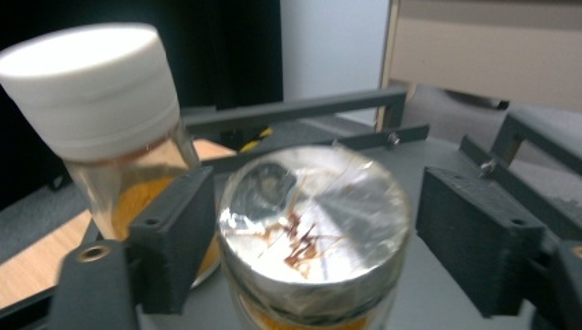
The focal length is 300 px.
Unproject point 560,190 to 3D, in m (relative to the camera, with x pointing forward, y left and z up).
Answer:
(1.271, -1.157, -0.109)

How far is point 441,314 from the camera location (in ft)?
0.557

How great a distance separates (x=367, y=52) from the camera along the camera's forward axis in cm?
150.5

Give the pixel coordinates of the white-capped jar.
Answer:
(96, 117)

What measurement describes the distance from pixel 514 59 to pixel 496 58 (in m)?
0.057

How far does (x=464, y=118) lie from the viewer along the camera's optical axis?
5.758ft

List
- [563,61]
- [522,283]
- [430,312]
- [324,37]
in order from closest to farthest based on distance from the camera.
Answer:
[522,283] → [430,312] → [563,61] → [324,37]

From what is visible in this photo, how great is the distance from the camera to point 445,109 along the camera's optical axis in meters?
1.857

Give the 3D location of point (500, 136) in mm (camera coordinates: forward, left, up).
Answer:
(271, -191, 26)

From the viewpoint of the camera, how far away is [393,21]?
129.9 centimetres

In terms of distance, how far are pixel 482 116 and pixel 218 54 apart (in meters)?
1.533

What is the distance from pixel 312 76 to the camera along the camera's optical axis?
1807 mm

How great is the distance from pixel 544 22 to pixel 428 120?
0.803 meters

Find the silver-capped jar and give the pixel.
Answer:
[316, 227]

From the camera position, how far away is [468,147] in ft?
0.938

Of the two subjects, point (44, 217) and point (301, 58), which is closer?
point (44, 217)

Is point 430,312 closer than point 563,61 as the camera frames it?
Yes

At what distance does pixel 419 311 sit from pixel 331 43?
1632 mm

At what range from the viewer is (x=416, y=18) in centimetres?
123.6
